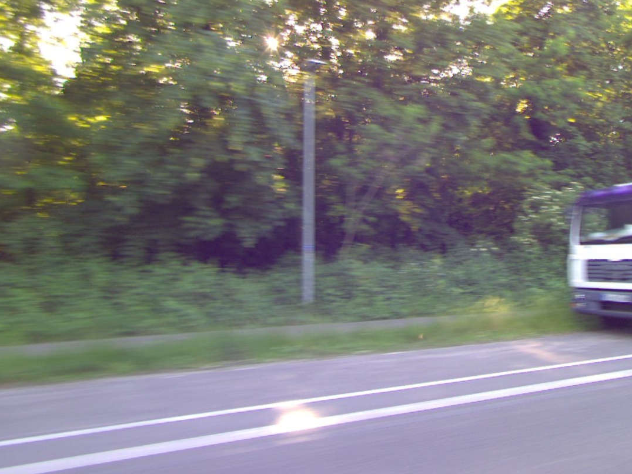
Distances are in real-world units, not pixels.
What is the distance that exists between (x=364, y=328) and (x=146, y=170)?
19.6 feet

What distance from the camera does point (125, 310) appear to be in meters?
11.6

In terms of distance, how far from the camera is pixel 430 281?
14511 millimetres

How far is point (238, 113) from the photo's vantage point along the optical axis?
11635 millimetres

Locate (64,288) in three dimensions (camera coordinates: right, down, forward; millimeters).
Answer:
(-4848, 961, 11910)

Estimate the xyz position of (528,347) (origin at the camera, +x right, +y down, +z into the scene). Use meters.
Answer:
(3.11, 1.55, 8.19)

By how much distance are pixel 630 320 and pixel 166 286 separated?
9376 mm

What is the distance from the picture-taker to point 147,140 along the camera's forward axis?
508 inches

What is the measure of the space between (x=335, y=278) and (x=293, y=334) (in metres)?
4.80

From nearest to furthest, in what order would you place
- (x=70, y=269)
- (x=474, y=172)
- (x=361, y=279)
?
1. (x=70, y=269)
2. (x=361, y=279)
3. (x=474, y=172)

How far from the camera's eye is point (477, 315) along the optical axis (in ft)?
33.7

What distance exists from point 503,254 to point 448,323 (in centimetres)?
791

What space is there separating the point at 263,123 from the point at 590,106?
48.3ft

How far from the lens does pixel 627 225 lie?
9.41 m

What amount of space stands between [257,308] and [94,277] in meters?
3.45

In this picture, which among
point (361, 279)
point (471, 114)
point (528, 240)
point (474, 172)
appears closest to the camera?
point (361, 279)

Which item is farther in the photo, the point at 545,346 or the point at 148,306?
the point at 148,306

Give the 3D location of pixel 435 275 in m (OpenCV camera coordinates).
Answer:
(3.11, 0.96, 14.77)

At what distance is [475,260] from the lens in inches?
633

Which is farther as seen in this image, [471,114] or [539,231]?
[539,231]

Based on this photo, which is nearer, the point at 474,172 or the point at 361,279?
the point at 361,279

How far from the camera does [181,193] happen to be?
596 inches

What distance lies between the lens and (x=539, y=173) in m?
18.9
